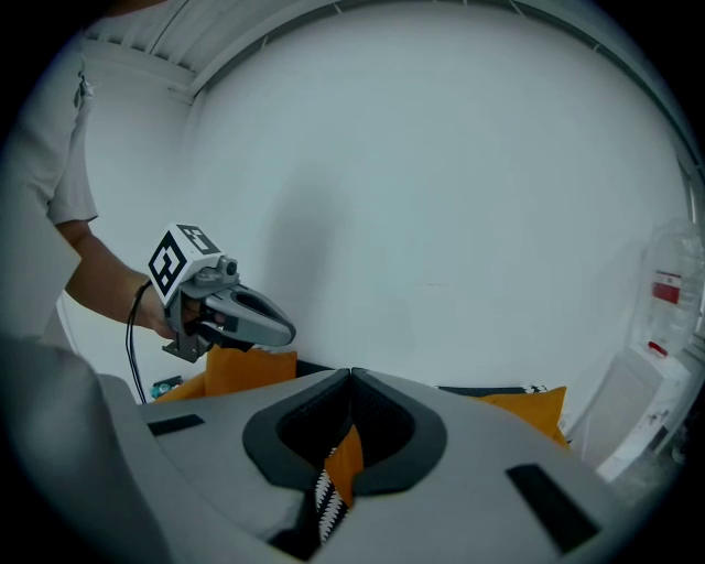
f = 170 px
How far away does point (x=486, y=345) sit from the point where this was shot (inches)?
I'd estimate 17.4 in.
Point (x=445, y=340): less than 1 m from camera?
Yes.
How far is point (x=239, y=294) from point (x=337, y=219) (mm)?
429 mm or so.
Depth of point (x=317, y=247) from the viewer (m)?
Looks like 0.586 m.
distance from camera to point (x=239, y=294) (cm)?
20.0 cm from the camera.
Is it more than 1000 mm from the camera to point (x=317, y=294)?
No.
